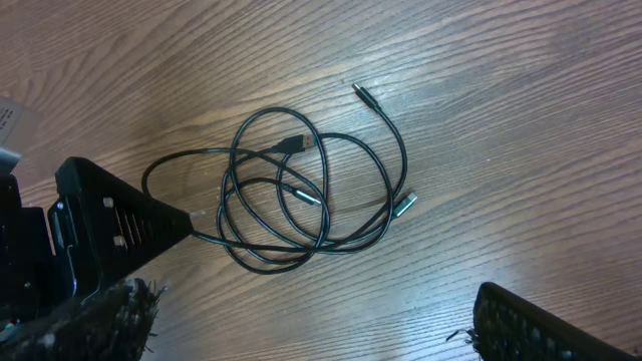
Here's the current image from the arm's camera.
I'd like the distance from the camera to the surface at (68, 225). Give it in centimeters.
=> Approx. 14.6 cm
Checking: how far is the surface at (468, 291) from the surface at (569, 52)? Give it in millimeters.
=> Approx. 246 mm
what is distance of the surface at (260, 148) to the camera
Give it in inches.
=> Approx. 14.1 in
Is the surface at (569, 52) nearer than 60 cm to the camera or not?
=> Yes
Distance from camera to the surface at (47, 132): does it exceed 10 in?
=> Yes
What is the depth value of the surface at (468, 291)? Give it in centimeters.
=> Approx. 33.6 cm
